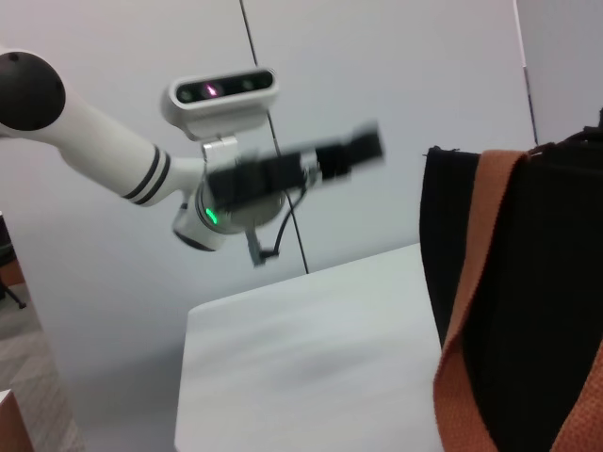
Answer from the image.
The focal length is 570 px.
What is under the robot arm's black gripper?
A white table

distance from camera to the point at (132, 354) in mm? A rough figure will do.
866 millimeters

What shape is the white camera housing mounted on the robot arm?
A bar with rounded ends

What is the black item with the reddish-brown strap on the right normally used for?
It looks like a bag, which is normally used for carrying things.

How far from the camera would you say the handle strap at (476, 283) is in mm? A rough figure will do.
265 millimeters

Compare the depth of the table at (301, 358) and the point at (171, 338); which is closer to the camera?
the table at (301, 358)

